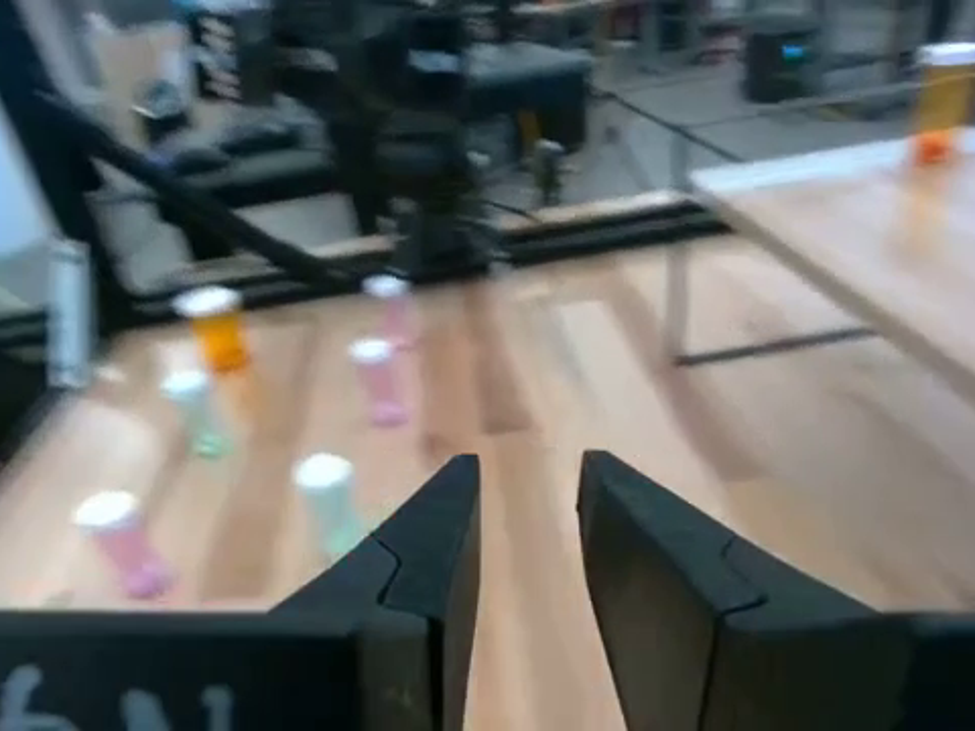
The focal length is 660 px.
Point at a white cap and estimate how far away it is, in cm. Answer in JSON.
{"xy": [323, 474], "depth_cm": 35.1}
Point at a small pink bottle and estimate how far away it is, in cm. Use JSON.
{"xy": [106, 516], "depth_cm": 34.4}
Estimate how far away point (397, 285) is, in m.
0.56
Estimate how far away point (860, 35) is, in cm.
436.4
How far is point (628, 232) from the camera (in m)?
0.72
